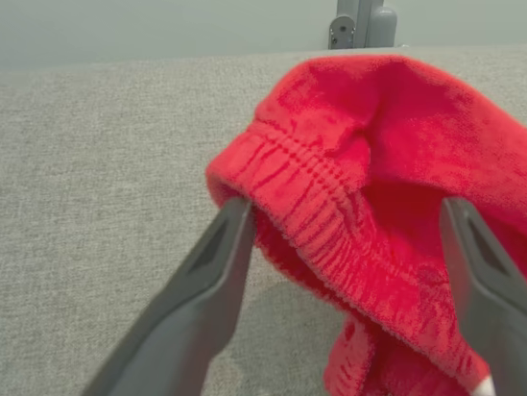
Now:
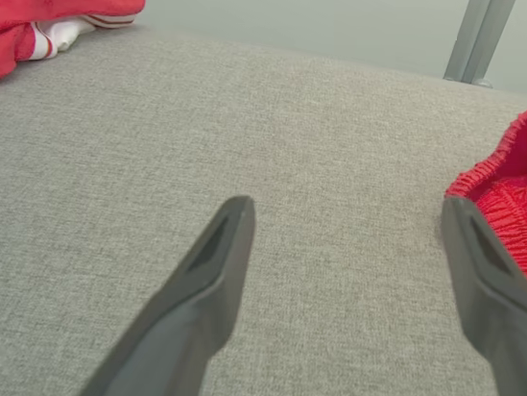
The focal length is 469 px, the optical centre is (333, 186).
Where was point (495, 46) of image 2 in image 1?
out of view
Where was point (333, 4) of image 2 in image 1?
out of view
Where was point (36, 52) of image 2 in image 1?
out of view
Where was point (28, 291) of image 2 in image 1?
out of view
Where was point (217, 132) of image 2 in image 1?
out of view
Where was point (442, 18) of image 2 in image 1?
out of view
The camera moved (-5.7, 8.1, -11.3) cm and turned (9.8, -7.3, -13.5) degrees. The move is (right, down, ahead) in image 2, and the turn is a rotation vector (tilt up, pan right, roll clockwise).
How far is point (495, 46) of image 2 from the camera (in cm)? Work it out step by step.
Same point in image 1: out of view, so can't triangulate
Depth by eye ~ 75.7 cm
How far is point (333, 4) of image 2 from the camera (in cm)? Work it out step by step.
Same point in image 1: out of view, so can't triangulate
Depth by eye ~ 71.1 cm
